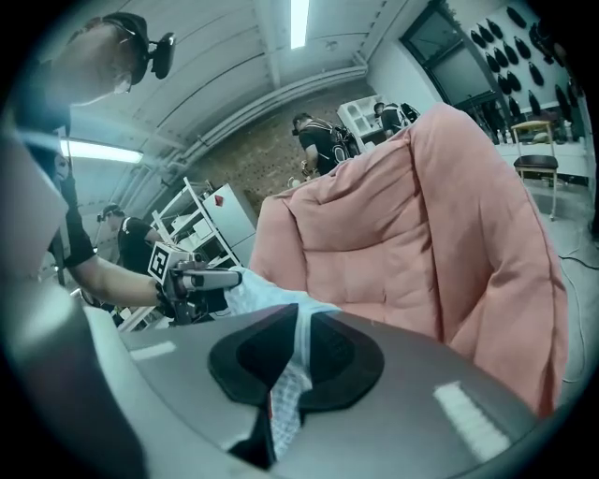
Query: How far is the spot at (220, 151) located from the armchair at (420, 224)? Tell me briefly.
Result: Somewhere around 310 cm.
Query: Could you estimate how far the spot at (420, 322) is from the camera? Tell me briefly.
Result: Approximately 20 cm.
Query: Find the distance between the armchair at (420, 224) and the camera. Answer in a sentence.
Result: That's 24 cm.
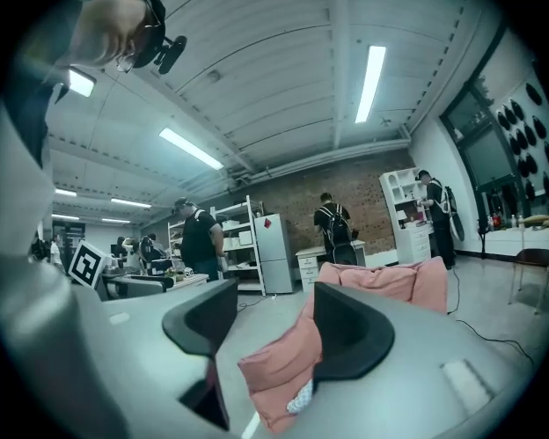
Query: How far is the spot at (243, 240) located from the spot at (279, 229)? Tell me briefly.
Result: Somewhere around 78 cm.
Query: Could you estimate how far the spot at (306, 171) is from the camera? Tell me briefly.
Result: Approximately 290 cm.
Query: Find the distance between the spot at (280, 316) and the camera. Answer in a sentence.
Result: That's 161 cm.
